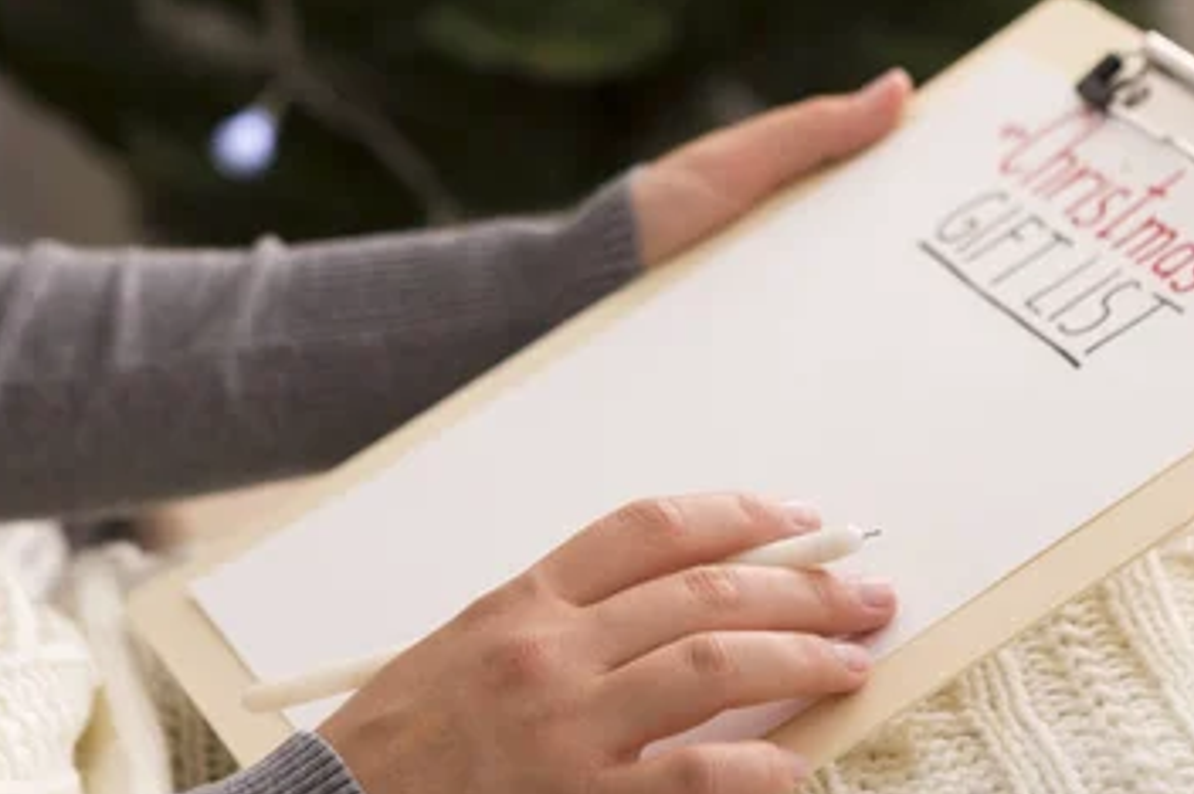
Query: Need depth of the clipboard from the camera.
Result: About 72.0cm.
Query: Estimate the distance that separates the pen @ (368,666) and the clipboard @ (1110,534).
Result: My estimate is 17.5cm.
Query: Does the spot at (897,405) sit beyond the 52cm mark from the camera?
Result: yes
